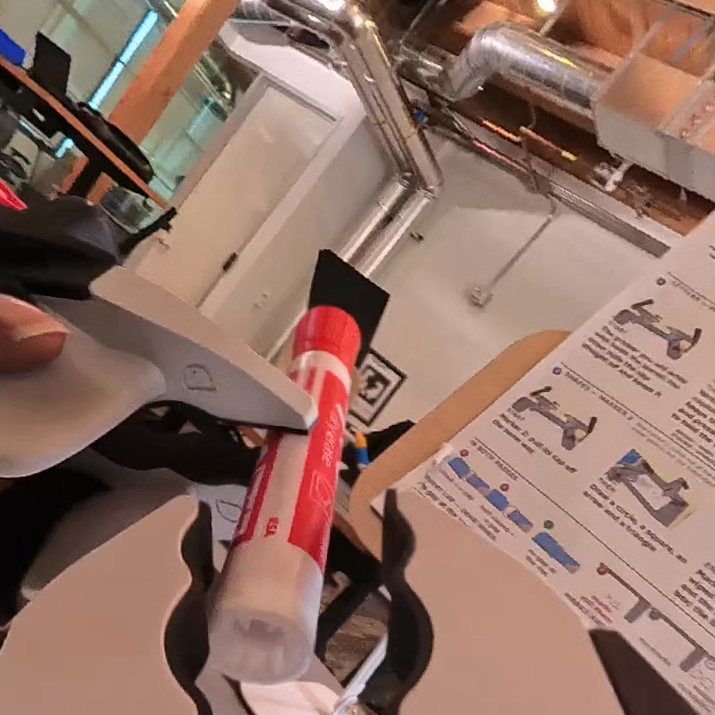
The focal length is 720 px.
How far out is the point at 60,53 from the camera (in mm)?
3617

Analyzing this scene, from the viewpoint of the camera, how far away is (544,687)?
0.079 meters

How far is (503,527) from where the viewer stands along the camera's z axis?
1.641 feet

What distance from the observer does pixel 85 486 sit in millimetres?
182

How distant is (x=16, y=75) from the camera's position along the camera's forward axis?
321.2cm

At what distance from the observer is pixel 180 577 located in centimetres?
9.6
